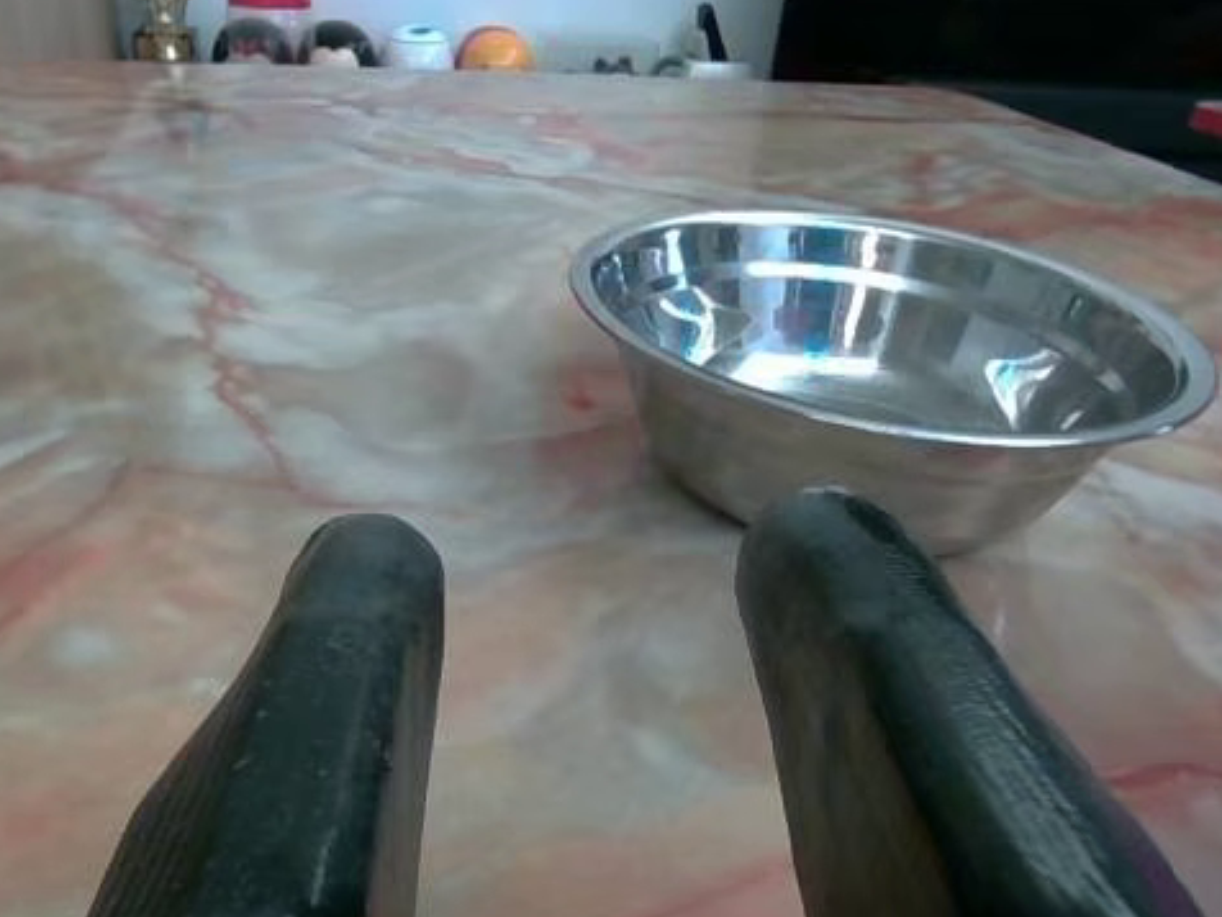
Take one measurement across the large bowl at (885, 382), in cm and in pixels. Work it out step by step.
Actual span ≈ 11.4 cm
Endpoints: (614, 337), (1168, 429)
Span in the image = √((1168 - 614)² + (429 - 337)²) = 562 px
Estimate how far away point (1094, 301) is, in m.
0.27
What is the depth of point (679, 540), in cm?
25.1
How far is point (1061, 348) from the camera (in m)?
0.28
